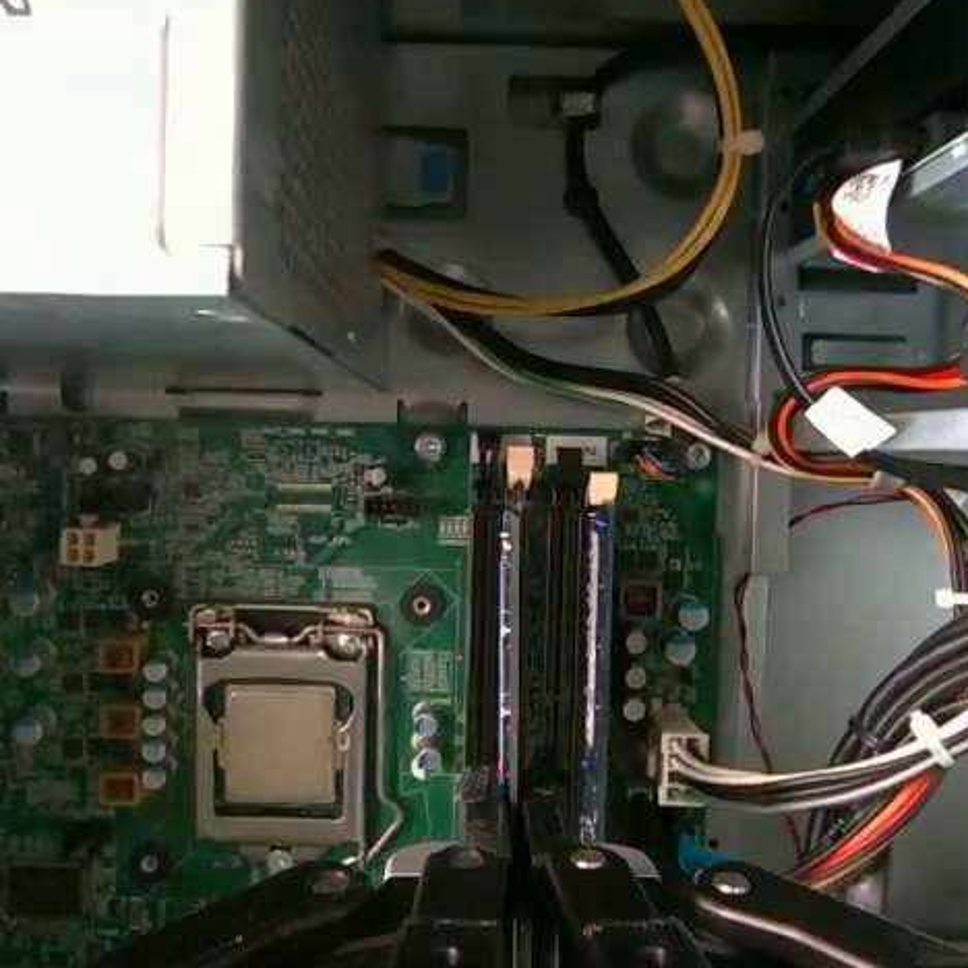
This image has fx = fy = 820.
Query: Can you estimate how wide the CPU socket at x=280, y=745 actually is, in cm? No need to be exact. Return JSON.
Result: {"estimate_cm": 5}
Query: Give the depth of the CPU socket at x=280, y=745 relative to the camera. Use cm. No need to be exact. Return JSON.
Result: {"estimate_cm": 22}
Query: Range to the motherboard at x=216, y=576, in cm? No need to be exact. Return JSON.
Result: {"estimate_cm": 23}
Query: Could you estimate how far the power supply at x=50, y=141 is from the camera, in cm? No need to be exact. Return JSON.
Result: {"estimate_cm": 8}
